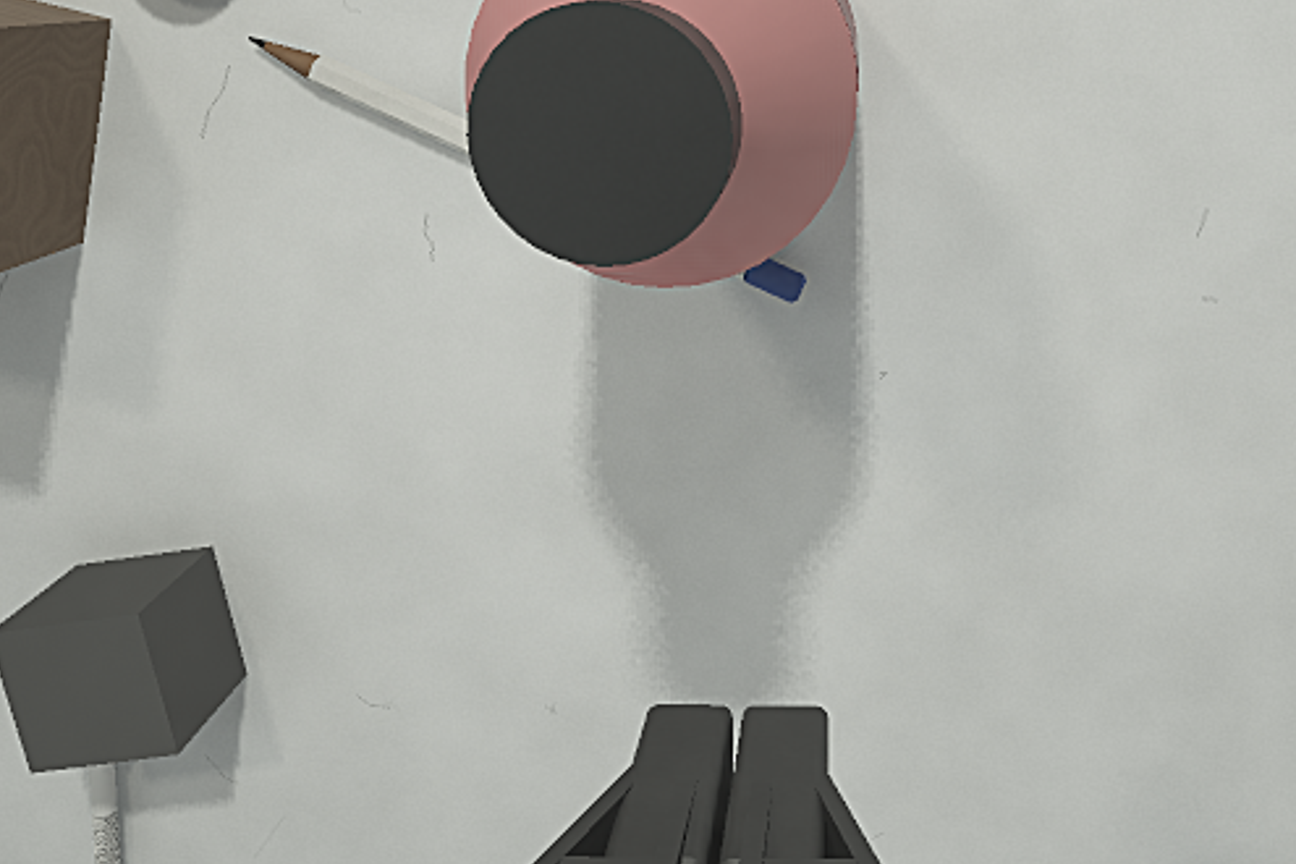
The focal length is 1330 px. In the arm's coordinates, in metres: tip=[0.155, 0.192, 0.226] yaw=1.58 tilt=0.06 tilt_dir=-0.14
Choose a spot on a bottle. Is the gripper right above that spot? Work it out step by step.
Bottle: pixel (653, 98)
Going straight down, the gripper lands at: (810, 280)
Offset right in the picture ≈ -0.011 m
Offset up in the picture ≈ 0.058 m
Picture right, in the arm's axes = (cos(yaw), sin(yaw)) = (cos(1.58), sin(1.58)) = (-0.009, 1.000)
Picture up, in the arm's axes = (-sin(yaw), cos(yaw)) = (-1.000, -0.009)
Move = offset right · picture right + offset up · picture up = -0.011 · (-0.009, 1.000) + 0.058 · (-1.000, -0.009) = (-0.058, -0.012) m
New position = tip + move = (0.155, 0.192) + (-0.058, -0.012) = (0.097, 0.180) m
Length of the move = √((-0.058)² + (-0.012)²) = 0.059 m
Lined up (within 0.02 m)? 0.059 ≥ 0.02, so no
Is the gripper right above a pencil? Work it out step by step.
Pencil: pixel (451, 134)
Going straight down, the gripper lands at: (810, 280)
Offset right in the picture ≈ -0.080 m
Offset up in the picture ≈ 0.036 m
Picture right, in the arm's axes = (cos(yaw), sin(yaw)) = (cos(1.58), sin(1.58)) = (-0.009, 1.000)
Picture up, in the arm's axes = (-sin(yaw), cos(yaw)) = (-1.000, -0.009)
Move = offset right · picture right + offset up · picture up = -0.080 · (-0.009, 1.000) + 0.036 · (-1.000, -0.009) = (-0.035, -0.080) m
New position = tip + move = (0.155, 0.192) + (-0.035, -0.080) = (0.120, 0.112) m
Length of the move = √((-0.035)² + (-0.080)²) = 0.087 m
Lined up (within 0.02 m)? 0.087 ≥ 0.02, so no
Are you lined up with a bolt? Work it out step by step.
Bolt: pixel (106, 826)
Going straight down, the gripper lands at: (810, 280)
Offset right in the picture ≈ -0.180 m
Offset up in the picture ≈ -0.141 m
Picture right, in the arm's axes = (cos(yaw), sin(yaw)) = (cos(1.58), sin(1.58)) = (-0.009, 1.000)
Picture up, in the arm's axes = (-sin(yaw), cos(yaw)) = (-1.000, -0.009)
Move = offset right · picture right + offset up · picture up = -0.180 · (-0.009, 1.000) + (-0.141) · (-1.000, -0.009) = (0.143, -0.179) m
New position = tip + move = (0.155, 0.192) + (0.143, -0.179) = (0.298, 0.013) m
Length of the move = √(0.143² + (-0.179)²) = 0.229 m
Lined up (within 0.02 m)? 0.229 ≥ 0.02, so no
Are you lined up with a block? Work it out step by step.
Block: pixel (119, 661)
Going straight down, the gripper lands at: (810, 280)
Offset right in the picture ≈ -0.154 m
Offset up in the picture ≈ -0.079 m
Picture right, in the arm's axes = (cos(yaw), sin(yaw)) = (cos(1.58), sin(1.58)) = (-0.009, 1.000)
Picture up, in the arm's axes = (-sin(yaw), cos(yaw)) = (-1.000, -0.009)
Move = offset right · picture right + offset up · picture up = -0.154 · (-0.009, 1.000) + (-0.079) · (-1.000, -0.009) = (0.080, -0.153) m
New position = tip + move = (0.155, 0.192) + (0.080, -0.153) = (0.235, 0.039) m
Length of the move = √(0.080² + (-0.153)²) = 0.173 m
Lined up (within 0.02 m)? 0.173 ≥ 0.02, so no
